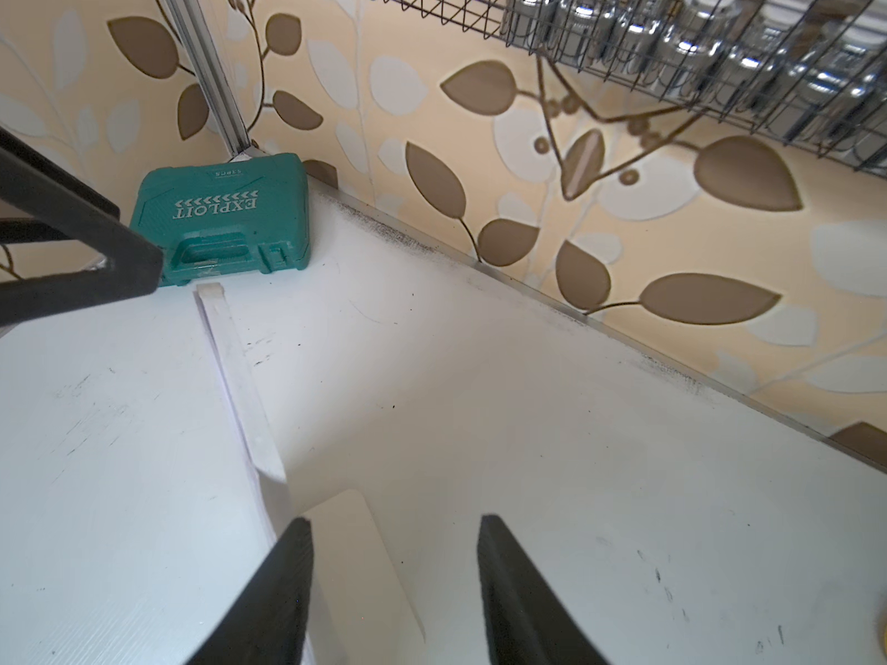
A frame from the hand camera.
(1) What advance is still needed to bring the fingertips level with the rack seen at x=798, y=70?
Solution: That'd be 10.8 centimetres.
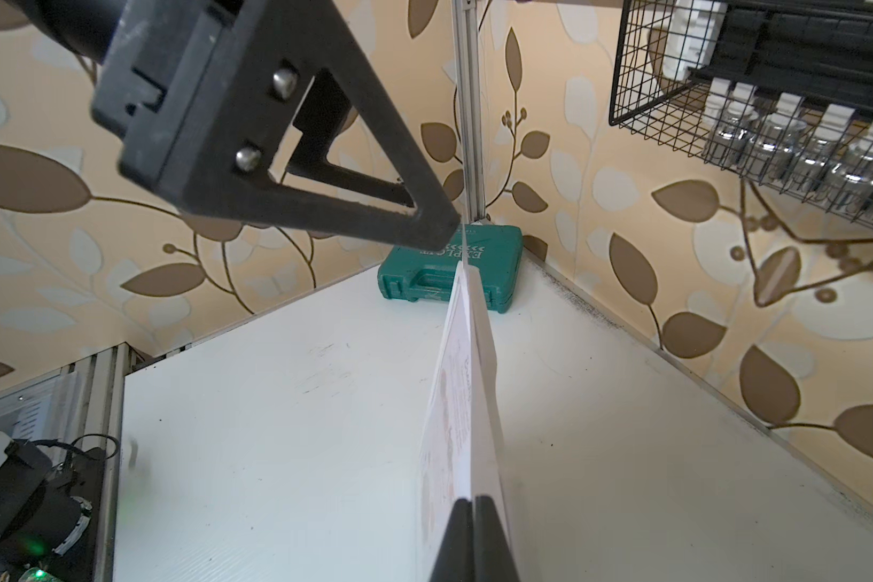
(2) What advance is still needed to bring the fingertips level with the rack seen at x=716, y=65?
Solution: That'd be 20.8 centimetres.
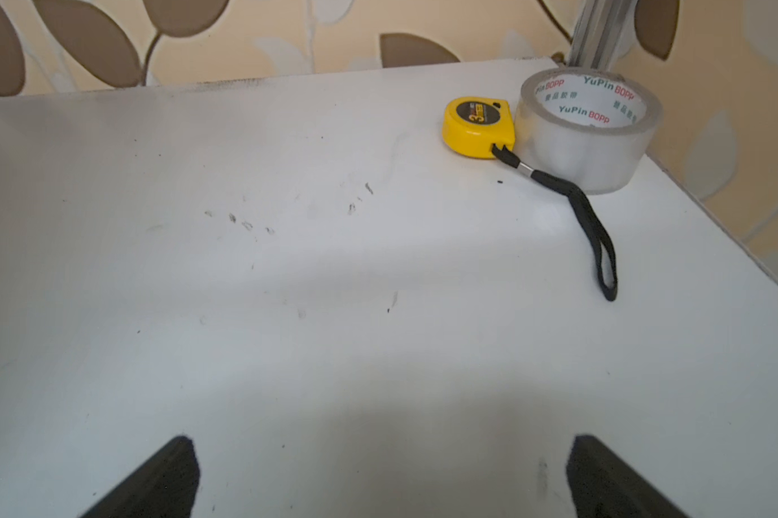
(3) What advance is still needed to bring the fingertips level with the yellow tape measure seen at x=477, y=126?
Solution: That'd be 23.1 centimetres.
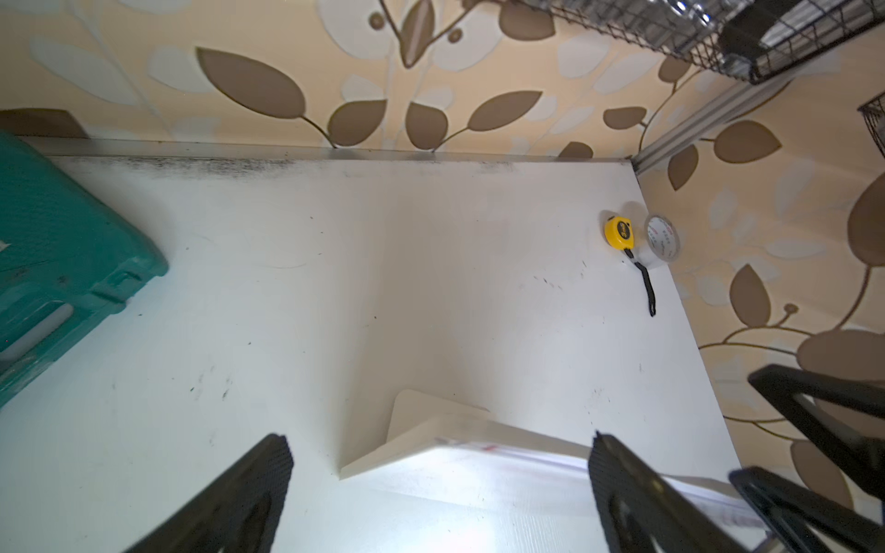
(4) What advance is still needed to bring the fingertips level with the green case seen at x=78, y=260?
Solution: That'd be 19.2 centimetres.
